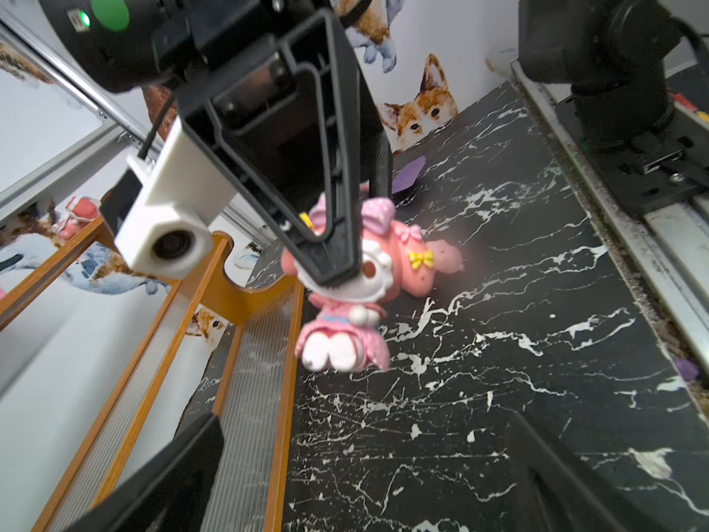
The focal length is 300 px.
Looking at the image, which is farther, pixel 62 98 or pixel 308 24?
pixel 62 98

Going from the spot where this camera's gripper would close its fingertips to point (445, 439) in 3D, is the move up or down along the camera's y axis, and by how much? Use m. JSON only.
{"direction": "down", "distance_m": 0.085}

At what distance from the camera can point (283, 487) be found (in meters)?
0.304

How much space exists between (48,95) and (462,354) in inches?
35.52

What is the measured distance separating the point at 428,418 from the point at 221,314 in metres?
0.445

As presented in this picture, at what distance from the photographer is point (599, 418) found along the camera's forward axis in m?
0.187

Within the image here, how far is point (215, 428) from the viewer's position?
0.299 ft

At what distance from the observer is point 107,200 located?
0.504 feet

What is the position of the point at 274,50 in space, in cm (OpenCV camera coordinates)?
(-2.5, -6.3, 9.2)

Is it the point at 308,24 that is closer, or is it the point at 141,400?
the point at 308,24

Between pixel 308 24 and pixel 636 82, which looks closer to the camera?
pixel 308 24

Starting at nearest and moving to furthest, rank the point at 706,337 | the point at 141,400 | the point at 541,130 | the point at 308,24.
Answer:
the point at 308,24, the point at 706,337, the point at 141,400, the point at 541,130

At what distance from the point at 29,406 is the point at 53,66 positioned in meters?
0.622

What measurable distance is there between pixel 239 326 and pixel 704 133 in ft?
2.171

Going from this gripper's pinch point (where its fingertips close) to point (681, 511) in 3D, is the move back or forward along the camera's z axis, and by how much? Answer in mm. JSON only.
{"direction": "forward", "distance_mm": 51}

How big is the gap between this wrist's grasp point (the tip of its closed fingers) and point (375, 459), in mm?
214

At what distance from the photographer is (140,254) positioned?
0.143m

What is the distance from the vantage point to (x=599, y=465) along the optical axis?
0.176 metres

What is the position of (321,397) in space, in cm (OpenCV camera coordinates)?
(-4.0, 15.0, 36.8)

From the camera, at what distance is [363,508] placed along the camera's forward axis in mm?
257

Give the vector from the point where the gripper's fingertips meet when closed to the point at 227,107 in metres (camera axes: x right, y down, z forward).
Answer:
(-0.046, -0.098, 0.004)

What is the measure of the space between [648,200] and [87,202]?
60.9 cm

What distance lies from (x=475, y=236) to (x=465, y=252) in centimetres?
2.3

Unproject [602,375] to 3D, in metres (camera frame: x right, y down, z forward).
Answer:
(0.171, 0.070, 0.198)

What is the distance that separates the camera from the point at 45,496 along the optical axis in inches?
17.97

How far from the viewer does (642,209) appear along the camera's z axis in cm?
23.1

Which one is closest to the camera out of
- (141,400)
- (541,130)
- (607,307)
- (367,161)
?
(367,161)
